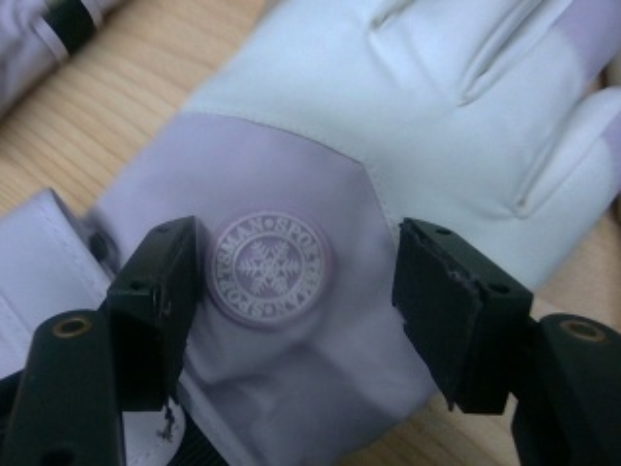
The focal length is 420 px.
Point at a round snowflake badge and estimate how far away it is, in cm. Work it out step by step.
Pixel: (268, 268)
Endpoints: (268, 214), (268, 323)
Apparent size = 323 − 214 = 109 px
Physical size ≈ 2.7 cm
Distance = focal length × physical size ÷ apparent size = 420 × 2.7 ÷ 109 = 10.4 cm
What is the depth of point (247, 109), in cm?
11.0
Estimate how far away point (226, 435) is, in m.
0.096
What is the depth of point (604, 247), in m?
0.133
